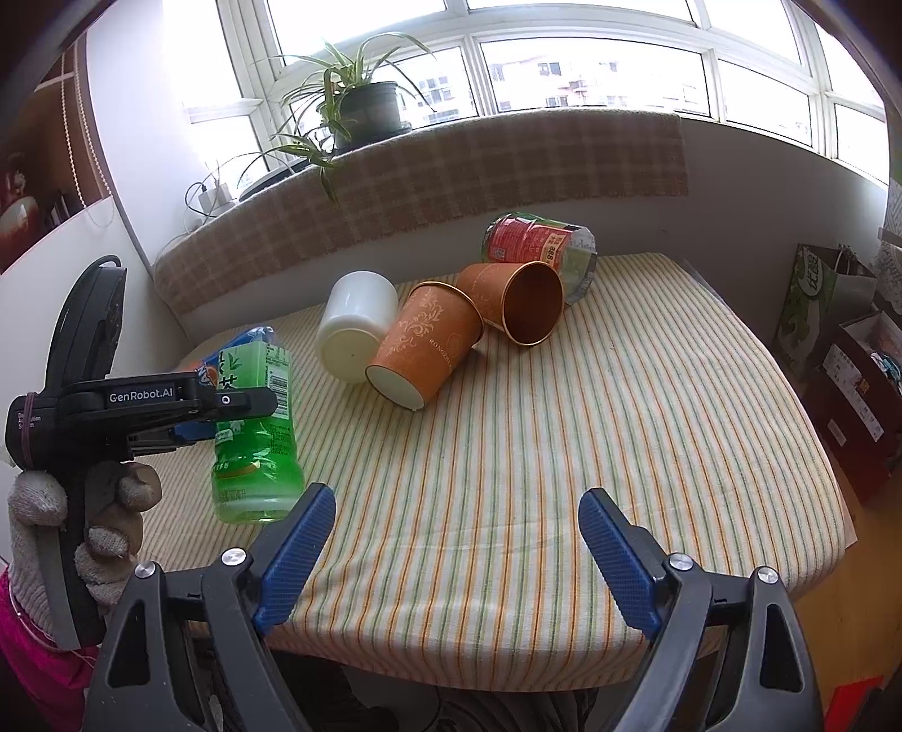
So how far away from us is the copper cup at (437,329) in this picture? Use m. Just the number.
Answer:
0.253
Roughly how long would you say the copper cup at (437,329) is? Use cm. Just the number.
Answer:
10.3
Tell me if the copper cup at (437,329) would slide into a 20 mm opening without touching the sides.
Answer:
No
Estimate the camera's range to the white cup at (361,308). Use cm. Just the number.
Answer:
28.3
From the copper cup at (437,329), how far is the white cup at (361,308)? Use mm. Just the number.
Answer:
77
